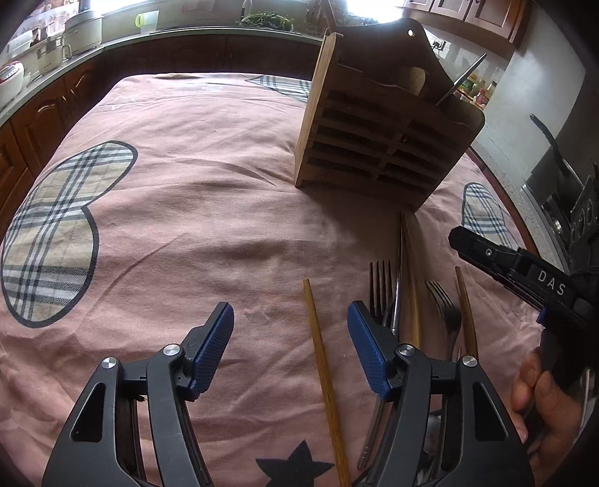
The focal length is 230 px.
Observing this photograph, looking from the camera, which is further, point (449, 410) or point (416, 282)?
point (416, 282)

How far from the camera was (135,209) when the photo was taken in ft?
0.491

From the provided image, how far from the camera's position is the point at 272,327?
131 mm

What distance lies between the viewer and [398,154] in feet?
0.559

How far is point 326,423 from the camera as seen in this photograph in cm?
10.3

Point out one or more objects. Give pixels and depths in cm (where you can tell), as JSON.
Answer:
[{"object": "wooden slatted utensil holder", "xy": [378, 146], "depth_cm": 16.5}, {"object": "fork", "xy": [380, 284], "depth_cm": 16.4}, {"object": "pan", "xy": [553, 149]}, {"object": "light wooden chopstick", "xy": [323, 370], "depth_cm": 12.1}, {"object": "pink cloth", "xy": [187, 209], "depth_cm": 16.1}]

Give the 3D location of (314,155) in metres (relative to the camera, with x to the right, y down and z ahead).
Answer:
(0.021, -0.074, 0.178)

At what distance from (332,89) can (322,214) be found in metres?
0.100

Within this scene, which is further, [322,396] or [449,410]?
[322,396]

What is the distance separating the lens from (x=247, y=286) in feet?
0.463

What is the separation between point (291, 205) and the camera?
0.187 metres

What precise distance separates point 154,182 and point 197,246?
79 mm

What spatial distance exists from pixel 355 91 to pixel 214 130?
0.163 m

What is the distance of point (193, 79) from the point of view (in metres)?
0.318

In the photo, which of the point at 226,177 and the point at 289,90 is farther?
the point at 289,90

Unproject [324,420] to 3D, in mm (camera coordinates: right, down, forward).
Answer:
(21, 100, 104)

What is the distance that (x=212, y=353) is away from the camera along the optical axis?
8.4 centimetres

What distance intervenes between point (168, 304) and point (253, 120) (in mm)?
231
